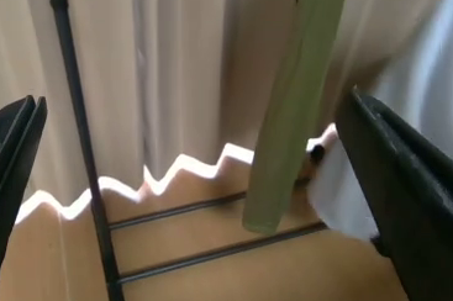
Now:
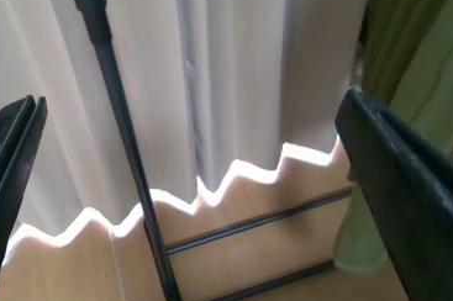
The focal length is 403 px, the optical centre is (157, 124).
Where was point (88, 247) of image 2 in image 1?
[37, 226]
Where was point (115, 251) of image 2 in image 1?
[62, 230]
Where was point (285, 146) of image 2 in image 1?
[227, 145]
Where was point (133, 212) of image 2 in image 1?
[83, 196]
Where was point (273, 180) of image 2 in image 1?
[213, 175]
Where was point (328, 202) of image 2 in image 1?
hidden
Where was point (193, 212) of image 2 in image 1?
[138, 199]
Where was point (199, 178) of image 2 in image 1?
[146, 168]
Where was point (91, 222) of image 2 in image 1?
[43, 204]
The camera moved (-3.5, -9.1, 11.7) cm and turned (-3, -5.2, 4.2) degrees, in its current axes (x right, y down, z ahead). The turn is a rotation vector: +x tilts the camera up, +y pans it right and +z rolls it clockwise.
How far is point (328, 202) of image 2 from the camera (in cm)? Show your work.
In image 1: hidden, so can't triangulate
Depth by eye ~ 110.9 cm
